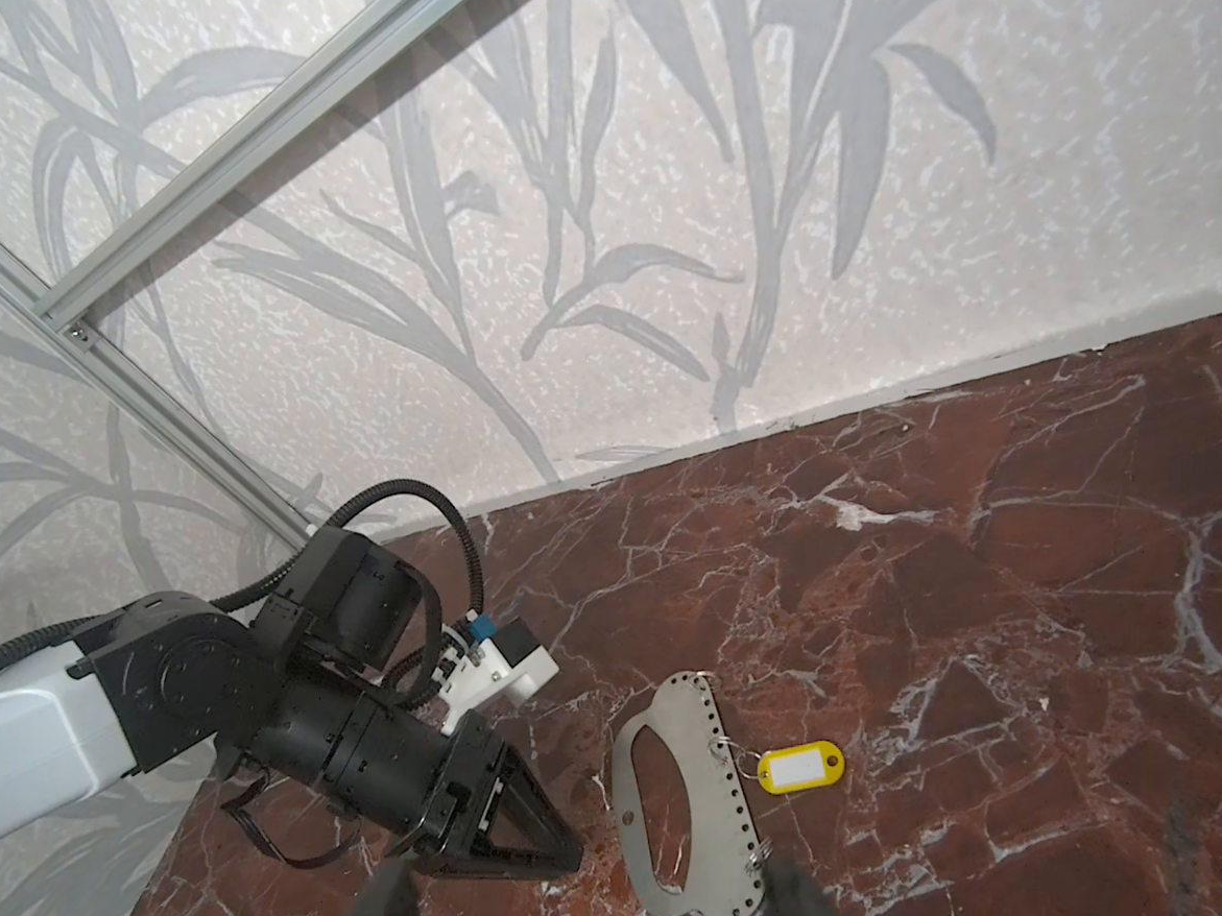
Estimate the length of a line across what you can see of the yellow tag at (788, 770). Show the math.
True span ~ 4.7 cm
Edges: (758, 777), (842, 759)
Apparent span = sqrt((842 - 758)**2 + (777 - 759)**2) = 86 px
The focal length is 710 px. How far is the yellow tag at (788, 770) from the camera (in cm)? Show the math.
Depth = focal length * true span / apparent span = 710 * 4.7 / 86 = 38.8 cm
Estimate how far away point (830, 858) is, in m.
0.36
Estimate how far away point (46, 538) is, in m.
0.73
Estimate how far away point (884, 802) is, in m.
0.37
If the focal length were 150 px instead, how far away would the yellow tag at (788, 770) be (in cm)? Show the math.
Depth = focal length * true span / apparent span = 150 * 4.7 / 86 = 8.2 cm
